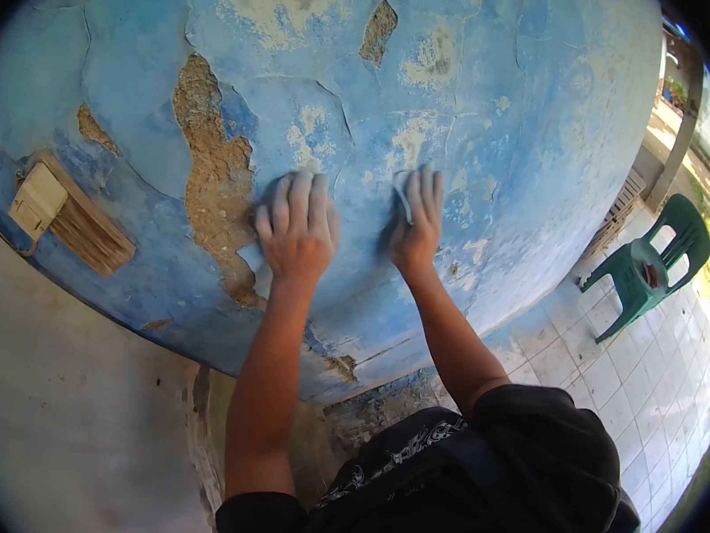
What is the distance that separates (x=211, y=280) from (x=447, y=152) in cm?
39.2

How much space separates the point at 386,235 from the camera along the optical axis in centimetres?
43.9

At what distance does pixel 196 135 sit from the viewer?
0.705 ft

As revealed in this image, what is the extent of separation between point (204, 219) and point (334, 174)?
16.7 cm

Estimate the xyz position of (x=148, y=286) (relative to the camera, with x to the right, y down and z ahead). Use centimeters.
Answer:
(-30.7, 2.8, 32.1)

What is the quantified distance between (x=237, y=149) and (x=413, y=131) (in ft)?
0.68

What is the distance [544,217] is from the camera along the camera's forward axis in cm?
61.6

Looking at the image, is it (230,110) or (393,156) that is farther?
(393,156)

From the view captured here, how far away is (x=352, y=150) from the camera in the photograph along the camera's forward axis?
299 millimetres

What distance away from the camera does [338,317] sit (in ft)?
1.98

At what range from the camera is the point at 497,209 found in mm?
492

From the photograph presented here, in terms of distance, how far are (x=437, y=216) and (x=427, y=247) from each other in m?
0.05

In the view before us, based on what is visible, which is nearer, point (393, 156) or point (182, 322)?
point (393, 156)

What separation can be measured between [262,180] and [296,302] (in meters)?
0.16

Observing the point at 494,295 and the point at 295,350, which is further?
the point at 494,295

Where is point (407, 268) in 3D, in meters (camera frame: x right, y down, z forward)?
(0.081, 0.003, 0.421)

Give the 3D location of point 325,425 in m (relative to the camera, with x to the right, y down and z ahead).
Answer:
(-0.153, 0.864, 1.303)

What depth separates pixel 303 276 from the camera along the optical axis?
339mm

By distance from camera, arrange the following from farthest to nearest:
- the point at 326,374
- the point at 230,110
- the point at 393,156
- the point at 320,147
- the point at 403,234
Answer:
the point at 326,374, the point at 403,234, the point at 393,156, the point at 320,147, the point at 230,110

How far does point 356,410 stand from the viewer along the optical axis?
1383mm

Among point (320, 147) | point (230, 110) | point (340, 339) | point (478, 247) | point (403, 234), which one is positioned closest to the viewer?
point (230, 110)

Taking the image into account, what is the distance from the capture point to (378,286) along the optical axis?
1.839 ft

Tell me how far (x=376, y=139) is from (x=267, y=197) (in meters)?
0.15
